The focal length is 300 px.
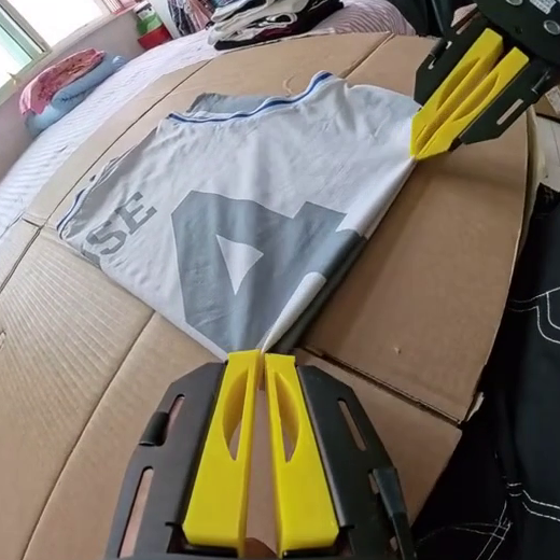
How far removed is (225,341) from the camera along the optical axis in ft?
1.030

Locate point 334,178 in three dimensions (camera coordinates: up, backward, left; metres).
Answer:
(0.141, -0.412, -0.074)

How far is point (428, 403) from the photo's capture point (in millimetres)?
244

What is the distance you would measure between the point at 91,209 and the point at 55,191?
513mm

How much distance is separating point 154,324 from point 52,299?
1.091 ft

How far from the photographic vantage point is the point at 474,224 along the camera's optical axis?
0.330 metres

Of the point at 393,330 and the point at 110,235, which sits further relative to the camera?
the point at 110,235

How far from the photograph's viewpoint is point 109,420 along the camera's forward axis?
310 mm

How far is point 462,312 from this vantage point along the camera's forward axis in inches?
10.98

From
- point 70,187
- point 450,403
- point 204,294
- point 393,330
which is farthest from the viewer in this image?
point 70,187

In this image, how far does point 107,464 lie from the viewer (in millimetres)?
276

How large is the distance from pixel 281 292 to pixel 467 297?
0.198 meters

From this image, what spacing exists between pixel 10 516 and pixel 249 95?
1.008 m

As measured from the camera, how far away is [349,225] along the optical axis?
0.349m

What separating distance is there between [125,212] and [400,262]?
1.583ft

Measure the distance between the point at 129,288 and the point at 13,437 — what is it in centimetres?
36.2

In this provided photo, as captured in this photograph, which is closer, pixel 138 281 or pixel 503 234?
pixel 503 234

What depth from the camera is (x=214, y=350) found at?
314 millimetres

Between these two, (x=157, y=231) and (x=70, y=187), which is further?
(x=70, y=187)

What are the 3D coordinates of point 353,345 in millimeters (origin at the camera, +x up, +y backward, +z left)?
(-62, -294, -74)

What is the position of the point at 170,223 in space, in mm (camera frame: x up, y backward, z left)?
(94, -464, 169)

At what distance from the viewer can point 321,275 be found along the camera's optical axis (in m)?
0.321

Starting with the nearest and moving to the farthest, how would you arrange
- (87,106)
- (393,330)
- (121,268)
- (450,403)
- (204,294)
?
(450,403), (393,330), (204,294), (121,268), (87,106)
